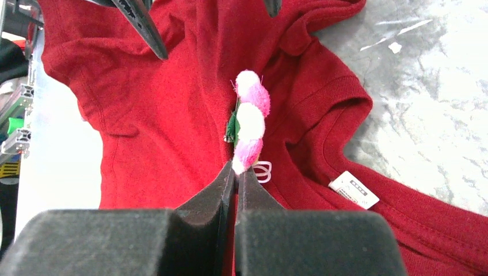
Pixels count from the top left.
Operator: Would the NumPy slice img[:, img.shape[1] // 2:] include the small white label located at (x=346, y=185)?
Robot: yes
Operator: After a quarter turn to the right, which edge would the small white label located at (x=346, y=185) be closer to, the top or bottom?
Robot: bottom
